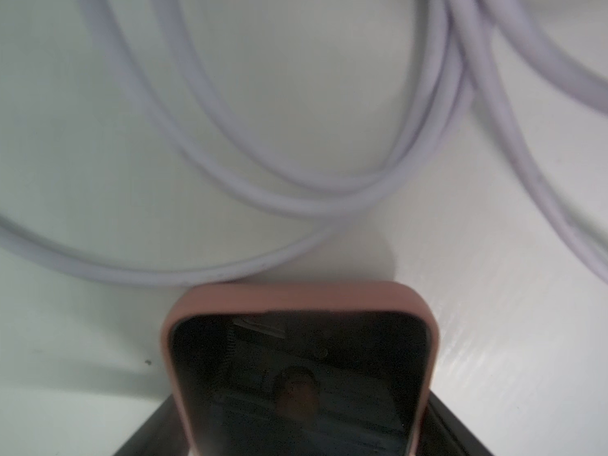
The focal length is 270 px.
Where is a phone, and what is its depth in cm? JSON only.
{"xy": [310, 422], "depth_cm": 8.5}
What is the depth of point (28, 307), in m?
0.08
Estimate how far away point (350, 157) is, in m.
0.07
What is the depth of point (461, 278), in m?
0.09
